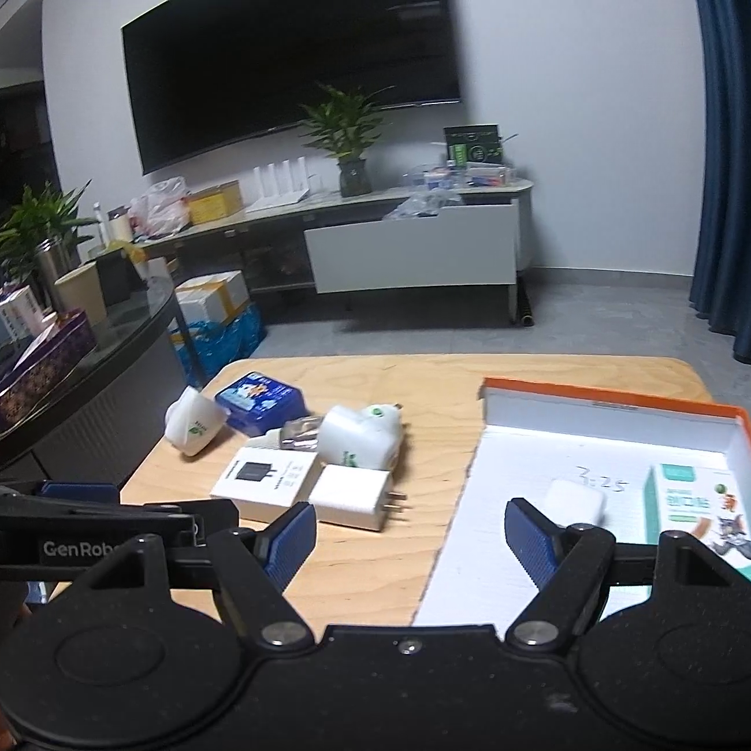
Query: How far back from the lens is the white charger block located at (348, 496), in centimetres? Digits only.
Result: 29.2
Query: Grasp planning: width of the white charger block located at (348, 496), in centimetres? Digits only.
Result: 5.5
